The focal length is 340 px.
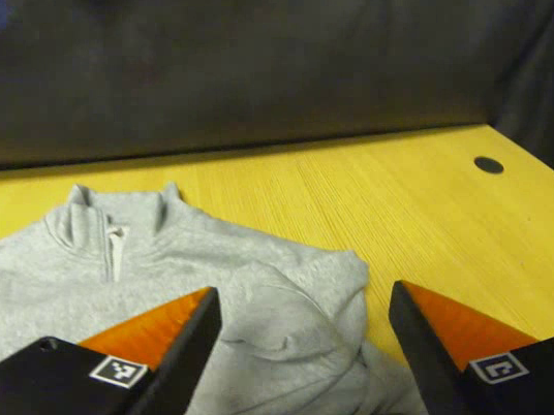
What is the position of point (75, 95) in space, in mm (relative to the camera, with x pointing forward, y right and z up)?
(322, -245, 138)

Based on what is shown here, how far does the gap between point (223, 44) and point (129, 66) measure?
4.56 inches

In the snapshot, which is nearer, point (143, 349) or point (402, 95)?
point (143, 349)

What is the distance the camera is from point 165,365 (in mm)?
90

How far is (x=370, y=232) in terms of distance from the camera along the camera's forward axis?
338mm

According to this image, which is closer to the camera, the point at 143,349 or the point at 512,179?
the point at 143,349

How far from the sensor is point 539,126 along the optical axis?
1.515 ft

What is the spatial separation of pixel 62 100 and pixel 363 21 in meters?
0.387

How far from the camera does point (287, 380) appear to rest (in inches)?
7.78

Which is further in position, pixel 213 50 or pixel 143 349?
pixel 213 50

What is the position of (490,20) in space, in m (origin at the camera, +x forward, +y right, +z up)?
(0.345, 0.324, 0.308)

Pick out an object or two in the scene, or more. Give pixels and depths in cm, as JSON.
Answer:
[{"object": "yellow wooden table", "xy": [469, 230], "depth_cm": 33.8}, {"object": "grey zip-neck sweatshirt", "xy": [228, 290], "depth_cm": 26.5}]

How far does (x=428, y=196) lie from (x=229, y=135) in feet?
0.899

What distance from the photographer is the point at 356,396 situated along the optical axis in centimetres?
19.5

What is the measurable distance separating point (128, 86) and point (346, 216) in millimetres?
305

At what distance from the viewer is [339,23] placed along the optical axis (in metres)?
0.332

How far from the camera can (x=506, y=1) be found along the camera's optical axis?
0.320 meters

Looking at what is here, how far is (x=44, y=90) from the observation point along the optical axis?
0.302 m
